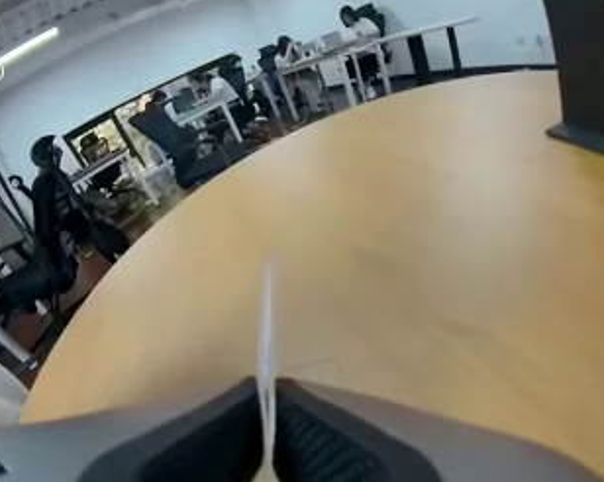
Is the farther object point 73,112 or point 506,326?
point 73,112

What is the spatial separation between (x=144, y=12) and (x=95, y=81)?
1401mm

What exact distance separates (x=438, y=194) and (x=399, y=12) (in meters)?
4.363

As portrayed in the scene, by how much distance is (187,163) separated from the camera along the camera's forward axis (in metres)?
1.960

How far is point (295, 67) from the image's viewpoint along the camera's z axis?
328.5cm

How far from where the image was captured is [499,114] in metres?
0.365

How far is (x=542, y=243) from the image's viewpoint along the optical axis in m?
0.182

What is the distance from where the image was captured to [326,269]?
24.4 cm

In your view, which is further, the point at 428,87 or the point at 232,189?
the point at 428,87

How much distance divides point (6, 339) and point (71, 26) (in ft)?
15.053

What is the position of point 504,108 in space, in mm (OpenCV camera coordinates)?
(303, -189, 374)

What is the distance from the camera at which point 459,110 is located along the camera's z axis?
422mm

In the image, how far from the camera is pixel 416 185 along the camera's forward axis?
29.8cm

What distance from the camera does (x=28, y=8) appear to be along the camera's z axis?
2.192 m

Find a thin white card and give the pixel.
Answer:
[269, 328]

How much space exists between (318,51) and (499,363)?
4.029 m

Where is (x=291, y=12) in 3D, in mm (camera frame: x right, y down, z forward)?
(-99, -3961, 4332)

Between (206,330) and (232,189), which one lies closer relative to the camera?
(206,330)
